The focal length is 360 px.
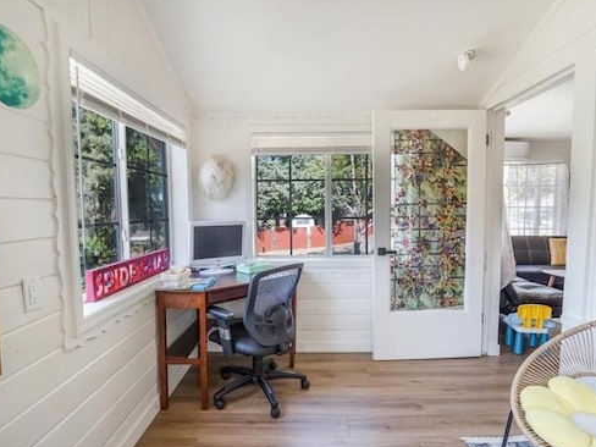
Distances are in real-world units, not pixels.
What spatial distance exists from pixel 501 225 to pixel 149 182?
2.76 meters

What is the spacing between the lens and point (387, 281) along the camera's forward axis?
2854 mm

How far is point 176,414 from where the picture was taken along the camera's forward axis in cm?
218

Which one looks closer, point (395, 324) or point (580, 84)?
point (580, 84)

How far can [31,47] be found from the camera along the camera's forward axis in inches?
48.8

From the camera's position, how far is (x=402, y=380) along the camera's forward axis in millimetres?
2540

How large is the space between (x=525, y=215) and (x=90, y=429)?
18.7ft

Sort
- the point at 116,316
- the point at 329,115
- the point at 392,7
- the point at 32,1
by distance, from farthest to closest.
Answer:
the point at 329,115, the point at 392,7, the point at 116,316, the point at 32,1

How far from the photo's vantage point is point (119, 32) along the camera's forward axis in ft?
6.01

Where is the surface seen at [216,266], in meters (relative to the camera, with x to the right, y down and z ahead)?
(-0.63, 0.34, 2.78)

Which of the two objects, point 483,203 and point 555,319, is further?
point 555,319

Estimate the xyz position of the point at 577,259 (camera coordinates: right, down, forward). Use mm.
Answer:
(1445, 188, 1819)

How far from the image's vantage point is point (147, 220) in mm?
2492

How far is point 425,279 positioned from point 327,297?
2.76 ft

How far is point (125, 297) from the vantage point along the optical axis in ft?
6.00

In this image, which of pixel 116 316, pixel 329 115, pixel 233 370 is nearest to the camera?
pixel 116 316

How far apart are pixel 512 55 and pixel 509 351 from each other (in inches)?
92.7

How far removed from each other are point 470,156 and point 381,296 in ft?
4.28

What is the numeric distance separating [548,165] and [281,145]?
430 centimetres

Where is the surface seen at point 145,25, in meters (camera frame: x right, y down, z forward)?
(-0.89, -1.16, 2.13)

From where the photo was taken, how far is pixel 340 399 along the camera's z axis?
2293 mm

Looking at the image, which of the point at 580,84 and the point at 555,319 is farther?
the point at 555,319

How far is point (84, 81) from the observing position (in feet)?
5.31
